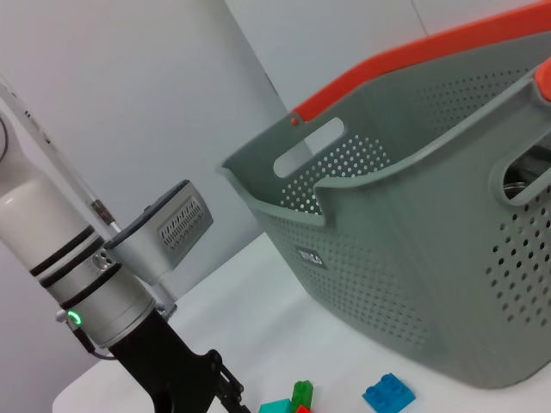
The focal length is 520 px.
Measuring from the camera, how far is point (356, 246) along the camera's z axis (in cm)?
37.1

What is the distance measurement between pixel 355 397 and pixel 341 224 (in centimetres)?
17.3

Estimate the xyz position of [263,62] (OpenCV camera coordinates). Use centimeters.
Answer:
(-3.0, -24.9, 88.3)

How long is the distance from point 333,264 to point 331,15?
387mm

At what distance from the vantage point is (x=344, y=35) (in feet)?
2.237

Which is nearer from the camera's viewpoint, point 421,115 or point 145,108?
point 421,115

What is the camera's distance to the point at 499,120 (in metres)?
0.304

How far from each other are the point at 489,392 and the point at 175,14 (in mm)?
698

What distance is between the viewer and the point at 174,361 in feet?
1.401

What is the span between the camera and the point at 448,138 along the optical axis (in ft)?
0.966

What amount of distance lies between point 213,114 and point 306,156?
184 mm

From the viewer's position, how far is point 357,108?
666 millimetres

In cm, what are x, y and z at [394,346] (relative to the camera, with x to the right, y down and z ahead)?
(9.8, 11.7, 44.9)

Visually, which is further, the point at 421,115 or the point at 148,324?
the point at 421,115

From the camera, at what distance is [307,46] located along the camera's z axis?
760mm

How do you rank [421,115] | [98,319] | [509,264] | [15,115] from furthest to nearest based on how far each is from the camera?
[15,115] → [421,115] → [98,319] → [509,264]

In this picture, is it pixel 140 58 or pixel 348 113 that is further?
pixel 140 58

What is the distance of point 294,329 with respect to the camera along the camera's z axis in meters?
0.585

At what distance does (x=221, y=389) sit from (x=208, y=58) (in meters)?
0.571

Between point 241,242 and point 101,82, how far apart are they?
0.344m

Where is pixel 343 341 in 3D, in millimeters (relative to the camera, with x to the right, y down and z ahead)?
(62, 131, 519)

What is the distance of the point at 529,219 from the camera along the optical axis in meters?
0.335

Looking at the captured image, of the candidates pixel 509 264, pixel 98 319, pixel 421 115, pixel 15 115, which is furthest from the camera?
pixel 15 115
